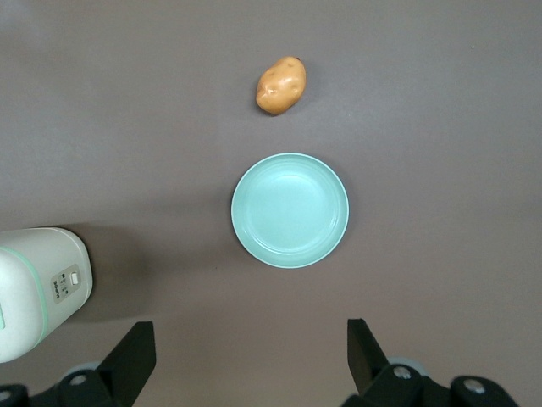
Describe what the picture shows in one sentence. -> A potato and a round turquoise plate lie on a plain grey-brown surface, with a rounded white appliance partly in view at the left and black gripper fingers at the bottom edge.
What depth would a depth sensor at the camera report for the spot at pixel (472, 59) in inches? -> 21.2
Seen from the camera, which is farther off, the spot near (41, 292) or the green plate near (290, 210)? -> green plate
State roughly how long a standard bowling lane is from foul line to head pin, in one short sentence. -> It is about 18.3 metres (60 feet) long.
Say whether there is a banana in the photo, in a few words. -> No, there's no banana.
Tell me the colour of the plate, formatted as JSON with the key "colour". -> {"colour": "turquoise"}
